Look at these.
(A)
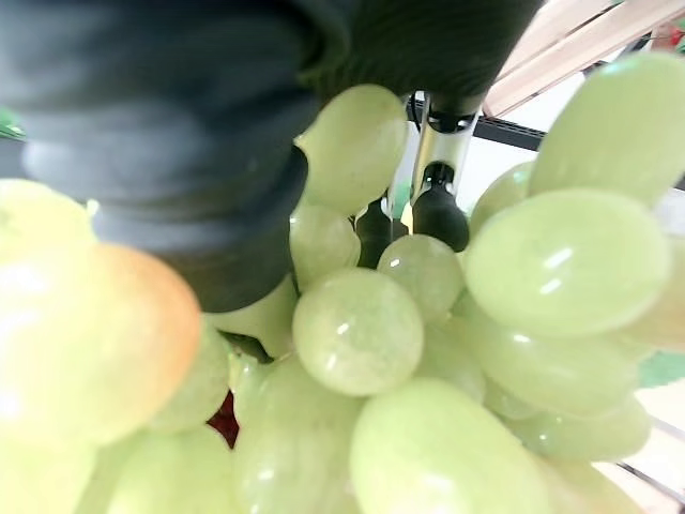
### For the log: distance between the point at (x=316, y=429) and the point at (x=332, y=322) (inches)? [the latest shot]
0.9

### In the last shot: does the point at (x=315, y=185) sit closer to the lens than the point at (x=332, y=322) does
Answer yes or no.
No.

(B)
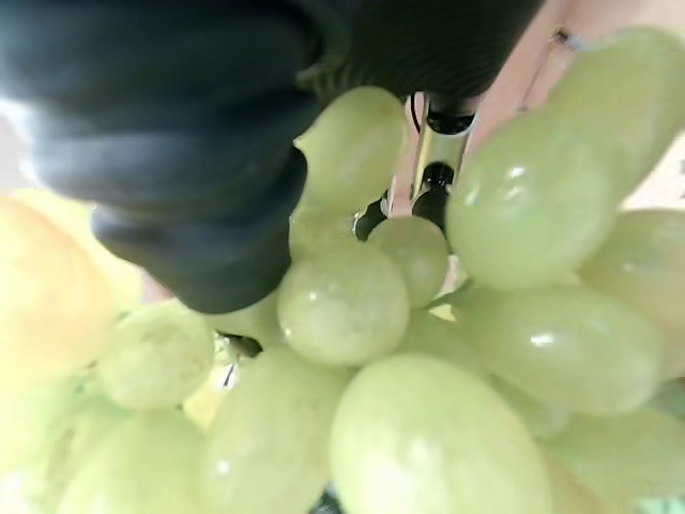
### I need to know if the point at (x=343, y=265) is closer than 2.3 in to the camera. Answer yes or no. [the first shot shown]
No.

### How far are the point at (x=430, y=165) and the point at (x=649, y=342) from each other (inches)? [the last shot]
3.8

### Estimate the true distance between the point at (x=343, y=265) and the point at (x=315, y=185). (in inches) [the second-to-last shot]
0.9

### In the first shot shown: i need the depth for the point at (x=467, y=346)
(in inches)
3.1

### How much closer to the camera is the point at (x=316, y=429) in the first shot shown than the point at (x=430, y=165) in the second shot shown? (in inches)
3.0

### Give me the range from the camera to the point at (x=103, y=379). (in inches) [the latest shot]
3.0

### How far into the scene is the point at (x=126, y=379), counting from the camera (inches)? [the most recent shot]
2.9

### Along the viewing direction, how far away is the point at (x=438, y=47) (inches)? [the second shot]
3.0

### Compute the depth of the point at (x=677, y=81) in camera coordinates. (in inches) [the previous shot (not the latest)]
2.0

